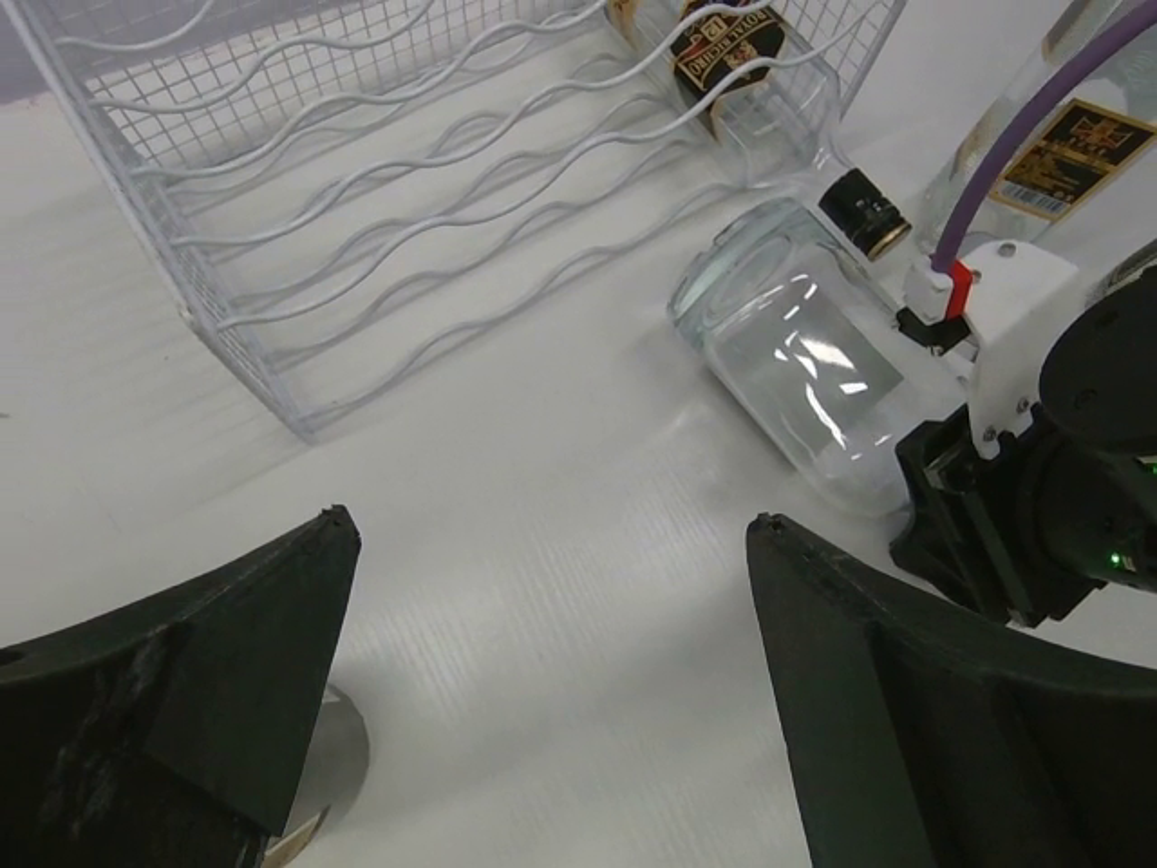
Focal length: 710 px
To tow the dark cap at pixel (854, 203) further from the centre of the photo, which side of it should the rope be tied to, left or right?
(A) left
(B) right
(B)
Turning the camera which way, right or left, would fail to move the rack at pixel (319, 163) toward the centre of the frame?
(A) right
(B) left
(A)
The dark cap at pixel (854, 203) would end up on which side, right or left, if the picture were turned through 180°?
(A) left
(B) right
(A)
